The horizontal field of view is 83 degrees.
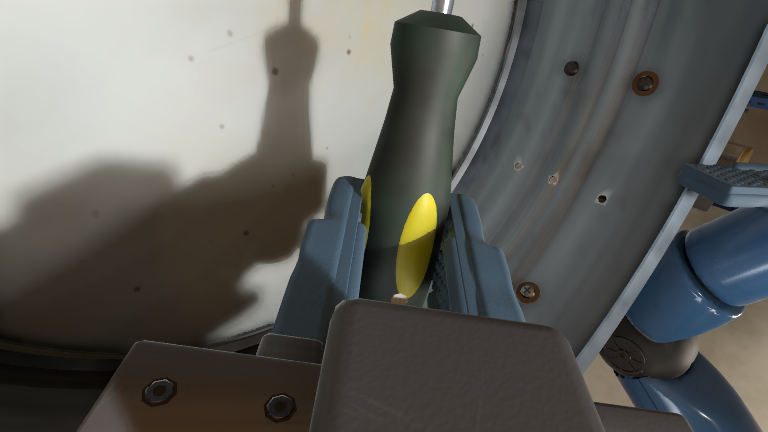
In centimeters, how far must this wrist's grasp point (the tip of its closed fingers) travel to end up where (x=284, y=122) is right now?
8.4

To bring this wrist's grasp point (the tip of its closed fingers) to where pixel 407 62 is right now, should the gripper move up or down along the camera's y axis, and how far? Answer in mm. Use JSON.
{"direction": "up", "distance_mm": 43}

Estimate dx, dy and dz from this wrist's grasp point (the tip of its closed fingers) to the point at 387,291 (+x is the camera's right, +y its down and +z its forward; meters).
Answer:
(-0.004, 0.024, -0.016)

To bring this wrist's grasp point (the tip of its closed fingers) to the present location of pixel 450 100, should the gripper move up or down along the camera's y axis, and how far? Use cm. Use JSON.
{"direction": "up", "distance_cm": 3.4}

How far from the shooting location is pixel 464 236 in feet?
0.425

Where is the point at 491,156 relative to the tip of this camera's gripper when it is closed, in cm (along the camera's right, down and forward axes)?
(7.0, -4.3, 14.7)

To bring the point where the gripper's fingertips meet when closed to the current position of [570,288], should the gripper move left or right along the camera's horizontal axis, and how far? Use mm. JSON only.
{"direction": "right", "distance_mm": 101}

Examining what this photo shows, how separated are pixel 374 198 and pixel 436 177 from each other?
2.0 cm

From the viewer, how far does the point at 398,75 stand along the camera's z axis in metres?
0.123

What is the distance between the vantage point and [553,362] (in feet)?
0.170

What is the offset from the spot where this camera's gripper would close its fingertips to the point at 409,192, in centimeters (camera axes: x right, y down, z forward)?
(0.2, -0.8, -2.9)

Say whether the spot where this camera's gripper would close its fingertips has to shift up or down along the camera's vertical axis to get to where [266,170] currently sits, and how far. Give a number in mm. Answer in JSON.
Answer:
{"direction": "up", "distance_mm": 23}

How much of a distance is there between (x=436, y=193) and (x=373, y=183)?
0.065 ft

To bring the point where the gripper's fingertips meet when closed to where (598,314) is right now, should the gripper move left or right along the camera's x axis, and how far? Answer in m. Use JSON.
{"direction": "right", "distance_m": 0.110}

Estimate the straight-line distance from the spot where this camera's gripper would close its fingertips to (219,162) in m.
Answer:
0.089

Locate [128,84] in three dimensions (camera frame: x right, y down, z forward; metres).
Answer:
(-0.093, -0.048, 0.157)

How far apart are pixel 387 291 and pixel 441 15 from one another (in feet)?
0.276

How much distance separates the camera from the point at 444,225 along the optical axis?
143mm

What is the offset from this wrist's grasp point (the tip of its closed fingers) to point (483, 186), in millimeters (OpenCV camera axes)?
(64, -21, 144)

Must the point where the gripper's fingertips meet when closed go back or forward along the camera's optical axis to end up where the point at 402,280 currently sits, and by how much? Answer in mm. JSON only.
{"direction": "back", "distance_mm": 18}
